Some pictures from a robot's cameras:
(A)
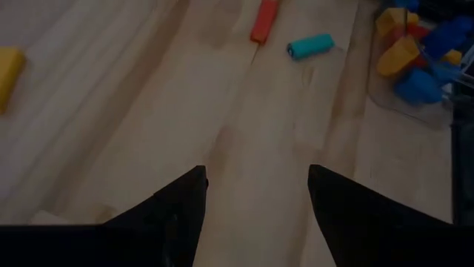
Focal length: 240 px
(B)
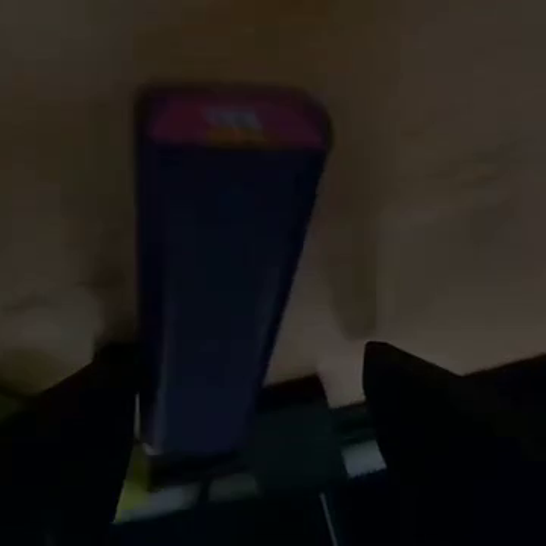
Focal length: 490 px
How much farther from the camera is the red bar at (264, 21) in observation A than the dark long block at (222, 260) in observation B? 0.295 m
